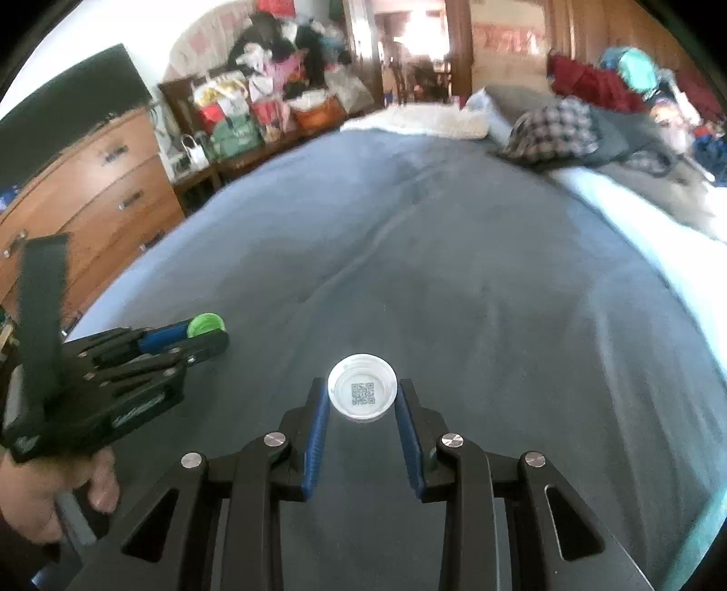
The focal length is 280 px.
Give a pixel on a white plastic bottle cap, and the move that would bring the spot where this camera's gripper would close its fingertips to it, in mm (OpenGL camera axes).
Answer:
[362, 395], offset (1, 2, 12)

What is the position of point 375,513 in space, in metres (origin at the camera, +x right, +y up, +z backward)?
(0.009, -0.108, -0.124)

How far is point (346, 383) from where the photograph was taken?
0.393 ft

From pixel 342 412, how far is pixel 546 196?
1.547ft

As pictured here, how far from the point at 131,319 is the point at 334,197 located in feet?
1.002

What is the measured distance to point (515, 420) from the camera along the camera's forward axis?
15.1cm

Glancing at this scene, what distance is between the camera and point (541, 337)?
190mm

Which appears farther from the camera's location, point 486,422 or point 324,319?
point 324,319

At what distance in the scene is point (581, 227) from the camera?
297 millimetres

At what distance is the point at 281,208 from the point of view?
14.10 inches

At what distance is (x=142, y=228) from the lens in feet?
2.468

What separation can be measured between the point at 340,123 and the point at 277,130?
0.395 metres

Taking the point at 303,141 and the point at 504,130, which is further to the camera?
the point at 303,141

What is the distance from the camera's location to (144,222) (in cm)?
74.9

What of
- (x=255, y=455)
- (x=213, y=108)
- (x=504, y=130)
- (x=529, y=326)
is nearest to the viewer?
(x=255, y=455)

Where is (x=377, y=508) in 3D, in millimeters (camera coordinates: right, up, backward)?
(11, -106, -126)

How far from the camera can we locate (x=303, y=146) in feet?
1.854

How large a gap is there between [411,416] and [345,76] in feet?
6.396
